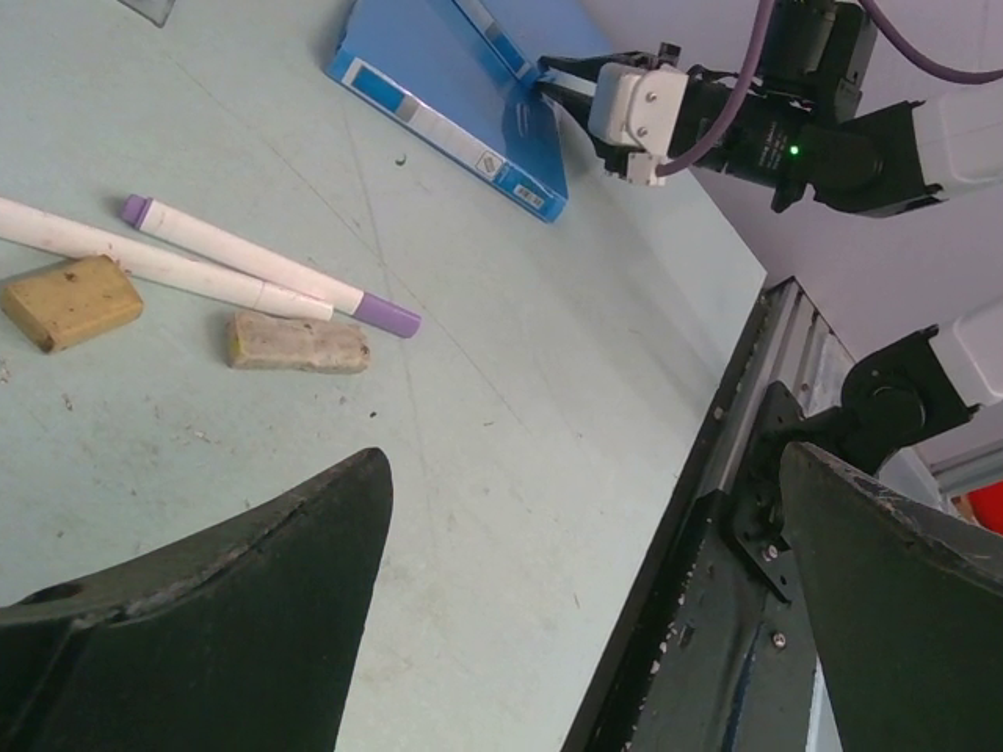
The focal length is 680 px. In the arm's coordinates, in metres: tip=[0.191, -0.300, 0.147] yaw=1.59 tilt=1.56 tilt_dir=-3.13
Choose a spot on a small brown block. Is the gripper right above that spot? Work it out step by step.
Small brown block: pixel (68, 304)
Where the gripper would land: (307, 622)
Offset right in the image: about -0.107 m
Offset up in the image: about 0.072 m
Image right, in the arm's axes = (cos(yaw), sin(yaw)) = (cos(1.59), sin(1.59)) = (-0.019, 1.000)
Image up, in the arm's axes = (-sin(yaw), cos(yaw)) = (-1.000, -0.019)
Move = offset right * image right + offset up * image up = -0.107 * (-0.019, 1.000) + 0.072 * (-1.000, -0.019) = (-0.070, -0.108) m
Goal = tip + move = (0.191, -0.300) + (-0.070, -0.108) = (0.121, -0.408) m
Length of the move = sqrt((-0.070)^2 + (-0.108)^2) = 0.129 m
Lined up (within 0.02 m)? 0.129 >= 0.02, so no
